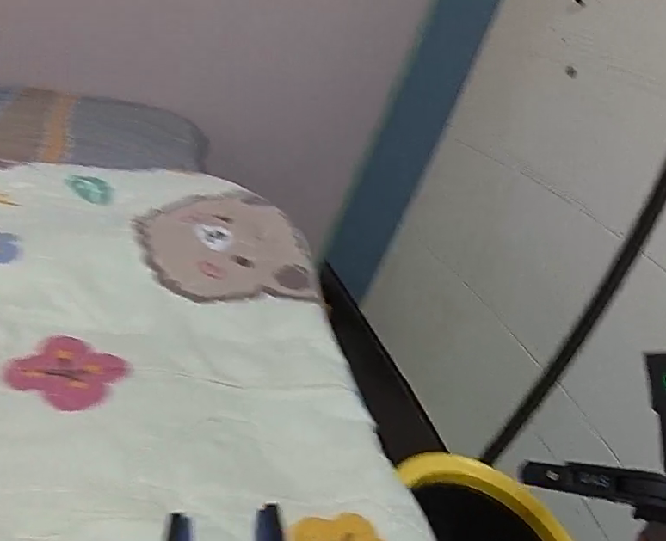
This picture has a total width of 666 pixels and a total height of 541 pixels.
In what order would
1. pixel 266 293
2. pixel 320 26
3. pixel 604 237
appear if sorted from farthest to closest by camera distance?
pixel 320 26 > pixel 604 237 > pixel 266 293

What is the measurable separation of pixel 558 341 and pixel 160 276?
2.775ft

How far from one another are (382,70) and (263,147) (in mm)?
511

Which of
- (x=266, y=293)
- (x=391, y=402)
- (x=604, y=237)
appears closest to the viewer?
(x=266, y=293)

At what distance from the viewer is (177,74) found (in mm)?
1596

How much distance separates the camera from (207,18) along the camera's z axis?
1544mm

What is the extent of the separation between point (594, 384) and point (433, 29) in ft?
4.252

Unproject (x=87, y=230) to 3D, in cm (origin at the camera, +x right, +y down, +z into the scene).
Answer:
(-23.4, -4.6, 47.5)

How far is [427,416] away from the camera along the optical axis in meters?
1.323

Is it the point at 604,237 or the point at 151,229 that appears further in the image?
the point at 604,237

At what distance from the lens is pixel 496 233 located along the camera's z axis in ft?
4.135

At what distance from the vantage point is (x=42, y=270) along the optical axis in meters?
0.394

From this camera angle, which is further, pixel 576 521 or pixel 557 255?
pixel 557 255

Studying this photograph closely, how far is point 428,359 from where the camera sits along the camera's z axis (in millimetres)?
1374

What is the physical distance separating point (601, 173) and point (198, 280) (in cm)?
91.3

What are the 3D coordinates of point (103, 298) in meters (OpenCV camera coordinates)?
(-0.187, 0.018, 0.406)

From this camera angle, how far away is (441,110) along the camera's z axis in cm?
156.9

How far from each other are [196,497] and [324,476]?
0.099 m

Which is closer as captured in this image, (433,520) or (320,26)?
(433,520)

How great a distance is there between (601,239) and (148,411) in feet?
3.159

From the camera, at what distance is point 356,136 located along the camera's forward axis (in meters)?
1.894

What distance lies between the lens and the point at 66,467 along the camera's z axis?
0.241 meters

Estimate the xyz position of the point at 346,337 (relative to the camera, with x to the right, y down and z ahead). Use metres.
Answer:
(0.045, 0.222, 1.761)
